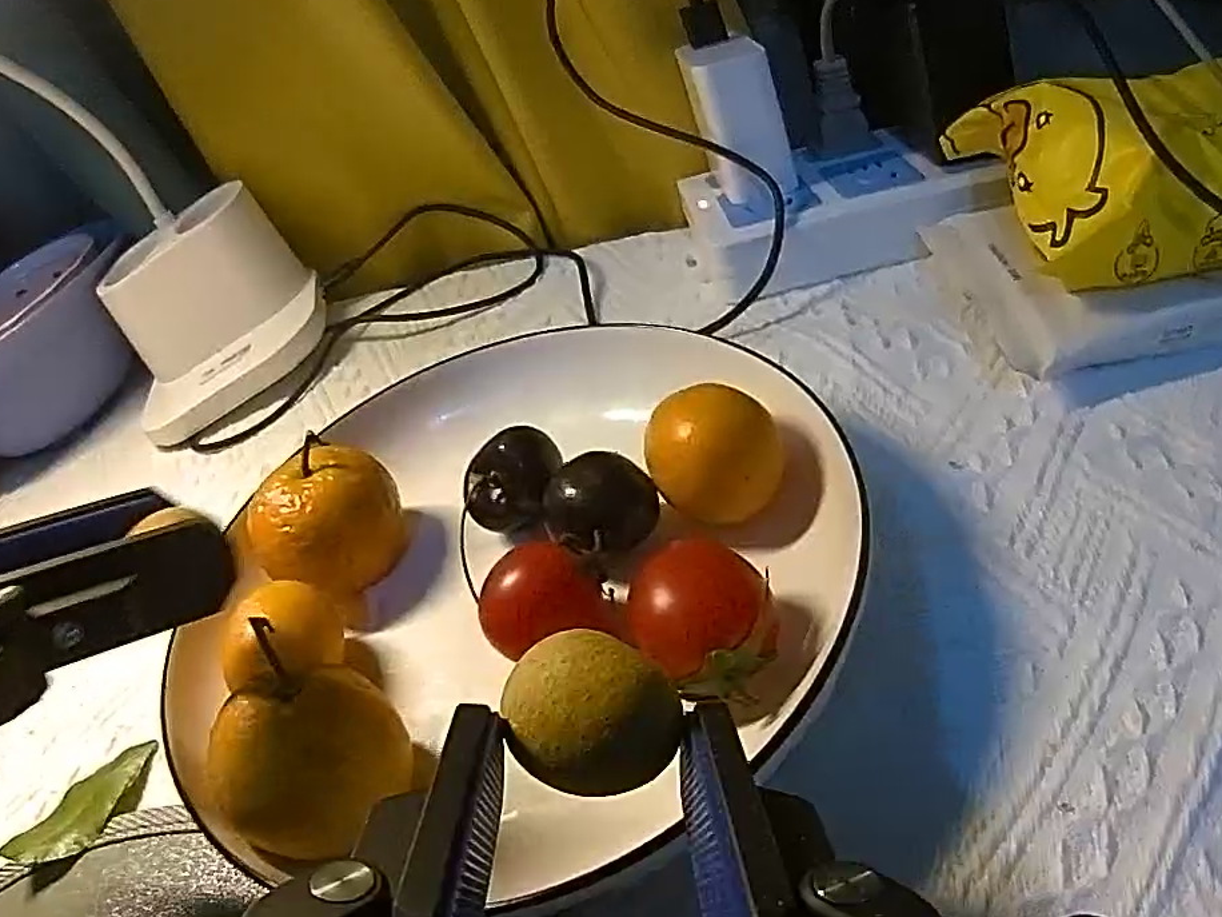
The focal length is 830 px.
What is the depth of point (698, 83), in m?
0.257
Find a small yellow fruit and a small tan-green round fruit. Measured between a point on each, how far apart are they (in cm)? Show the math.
Small yellow fruit: pixel (715, 449), depth ≈ 18.5 cm
Small tan-green round fruit: pixel (588, 708), depth ≈ 11.2 cm
Offset in the image plane ≈ 5.0 cm
Depth offset = 18.5 − 11.2 = 7.3 cm
Distance = √(offset in the image plane² + depth offset²) = √(5.0² + 7.3²) = 8.8 cm
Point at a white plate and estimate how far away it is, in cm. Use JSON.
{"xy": [588, 387], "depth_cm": 24.0}
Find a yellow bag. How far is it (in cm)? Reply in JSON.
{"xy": [1107, 219], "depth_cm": 18.1}
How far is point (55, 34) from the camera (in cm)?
27.4
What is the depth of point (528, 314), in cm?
32.8
